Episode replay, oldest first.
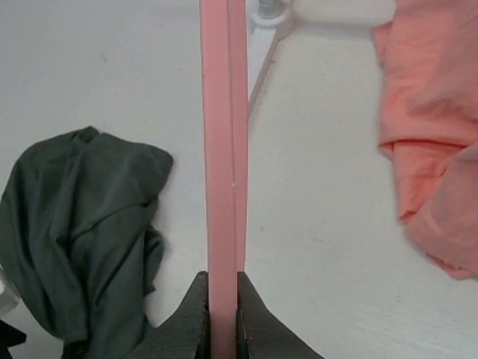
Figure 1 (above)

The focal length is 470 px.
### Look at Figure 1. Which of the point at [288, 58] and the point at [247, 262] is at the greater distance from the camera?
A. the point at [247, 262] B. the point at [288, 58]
B. the point at [288, 58]

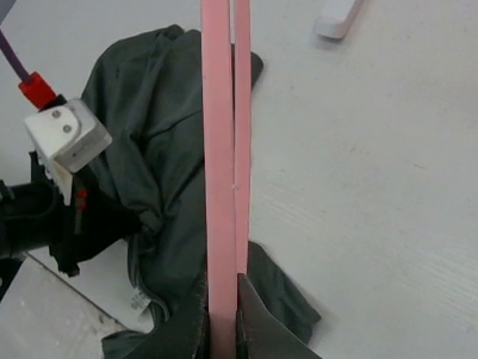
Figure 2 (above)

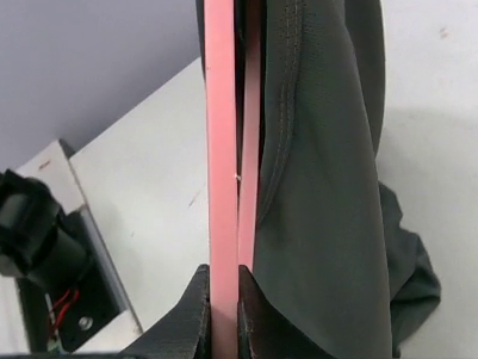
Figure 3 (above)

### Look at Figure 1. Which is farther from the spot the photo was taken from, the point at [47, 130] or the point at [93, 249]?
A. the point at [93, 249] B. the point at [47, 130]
B. the point at [47, 130]

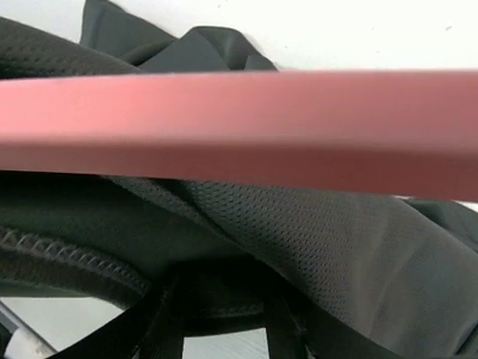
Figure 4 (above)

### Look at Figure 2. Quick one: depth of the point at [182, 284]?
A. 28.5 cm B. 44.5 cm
B. 44.5 cm

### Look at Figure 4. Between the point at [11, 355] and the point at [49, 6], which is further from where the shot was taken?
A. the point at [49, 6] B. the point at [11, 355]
A. the point at [49, 6]

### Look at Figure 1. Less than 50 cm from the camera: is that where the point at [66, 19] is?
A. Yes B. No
B. No

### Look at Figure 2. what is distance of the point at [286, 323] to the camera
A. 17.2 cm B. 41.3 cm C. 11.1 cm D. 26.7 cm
B. 41.3 cm

